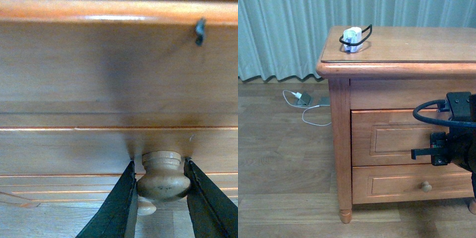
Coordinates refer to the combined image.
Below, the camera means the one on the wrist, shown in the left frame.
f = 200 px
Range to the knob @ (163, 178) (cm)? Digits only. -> 8
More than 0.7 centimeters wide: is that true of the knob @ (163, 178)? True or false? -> true
